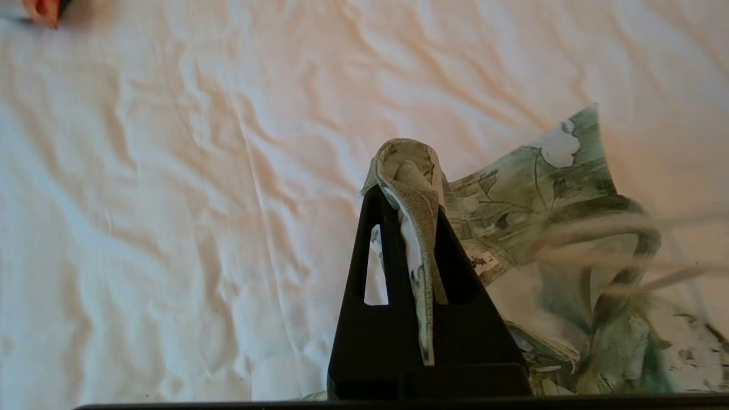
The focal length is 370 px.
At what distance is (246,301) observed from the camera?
0.323 metres

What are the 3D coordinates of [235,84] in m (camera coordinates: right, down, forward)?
(-0.132, -0.126, 0.368)

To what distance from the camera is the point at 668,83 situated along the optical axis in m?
0.372

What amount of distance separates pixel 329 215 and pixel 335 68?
0.493 ft

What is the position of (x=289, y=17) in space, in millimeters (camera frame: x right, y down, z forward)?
(-81, -200, 383)

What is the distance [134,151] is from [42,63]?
5.75 inches

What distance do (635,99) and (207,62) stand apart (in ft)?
1.433

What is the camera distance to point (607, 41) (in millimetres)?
383

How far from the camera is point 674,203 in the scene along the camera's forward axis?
34.5 cm

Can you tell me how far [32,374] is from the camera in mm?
315

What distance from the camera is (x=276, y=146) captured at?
35.0 centimetres

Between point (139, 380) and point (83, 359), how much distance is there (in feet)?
0.180

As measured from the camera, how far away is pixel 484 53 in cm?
38.2

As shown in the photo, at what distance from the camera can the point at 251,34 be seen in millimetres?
381
